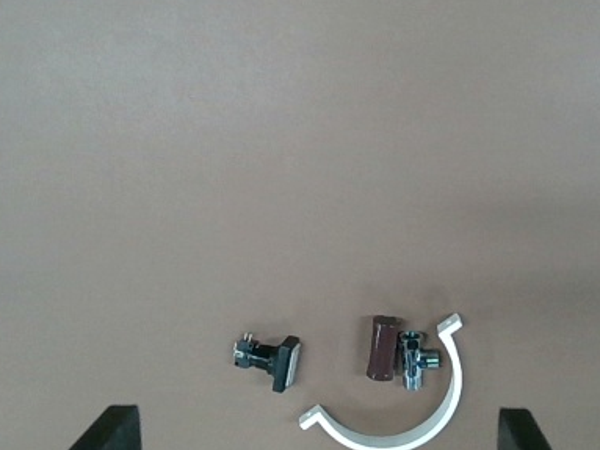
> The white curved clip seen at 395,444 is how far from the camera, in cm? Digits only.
63.0
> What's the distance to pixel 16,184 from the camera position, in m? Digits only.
0.639
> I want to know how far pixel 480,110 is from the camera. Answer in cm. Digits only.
58.5
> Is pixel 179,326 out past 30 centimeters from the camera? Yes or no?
Yes
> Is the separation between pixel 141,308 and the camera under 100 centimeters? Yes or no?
Yes
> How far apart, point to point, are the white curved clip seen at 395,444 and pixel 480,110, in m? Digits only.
0.354
